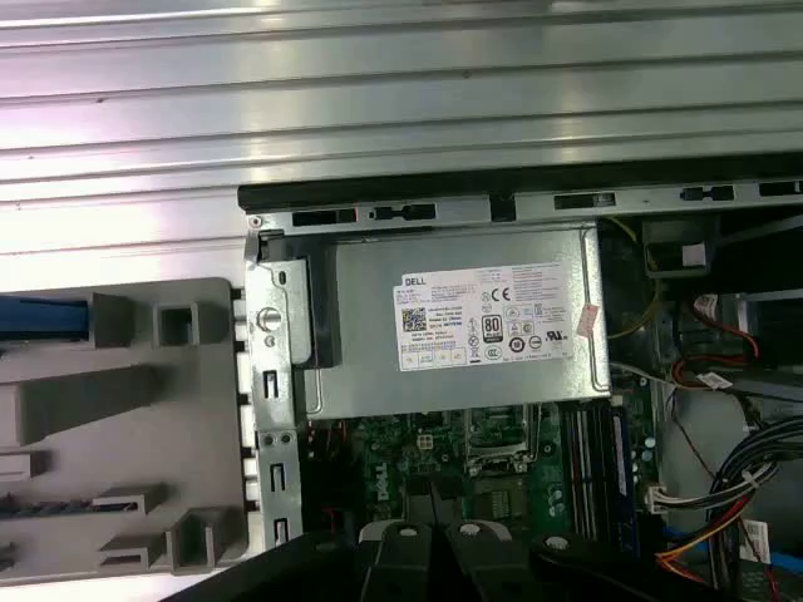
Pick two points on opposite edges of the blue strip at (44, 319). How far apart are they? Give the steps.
Real size ≈ 2.4 cm
Edges: (44, 299), (44, 339)
Size in the image = 339 - 299 = 40 px
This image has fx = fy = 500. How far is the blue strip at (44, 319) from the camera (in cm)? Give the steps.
Depth = focal length · real size / size in the image = 500 · 2.4 / 40 = 30.0 cm
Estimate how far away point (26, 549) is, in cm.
35.7
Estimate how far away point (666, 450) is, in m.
0.364
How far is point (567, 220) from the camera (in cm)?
21.8
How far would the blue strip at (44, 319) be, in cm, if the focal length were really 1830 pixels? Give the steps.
Depth = focal length · real size / size in the image = 1830 · 2.4 / 40 = 109.8 cm
